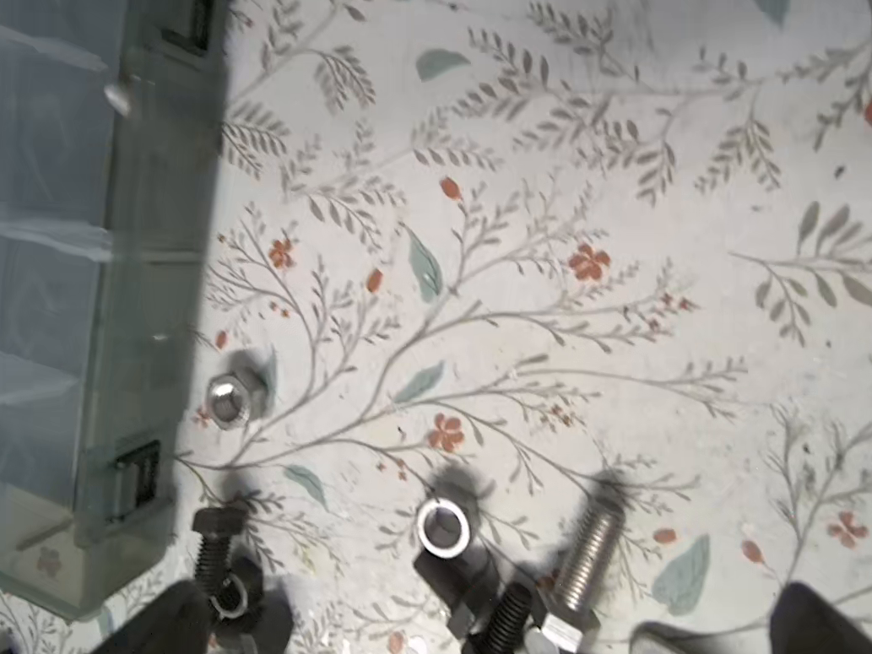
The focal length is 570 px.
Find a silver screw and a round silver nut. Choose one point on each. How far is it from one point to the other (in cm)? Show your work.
Silver screw: pixel (583, 567), depth ≈ 21.4 cm
Round silver nut: pixel (443, 518), depth ≈ 24.3 cm
Gap across the image ≈ 5.5 cm
Depth gap = 24.3 - 21.4 = 2.9 cm
Straight-line distance = √(gap across the image² + depth gap²) = √(5.5² + 2.9²) = 6.2 cm
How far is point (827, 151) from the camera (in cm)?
19.8
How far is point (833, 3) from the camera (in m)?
0.195
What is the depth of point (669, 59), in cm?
21.0
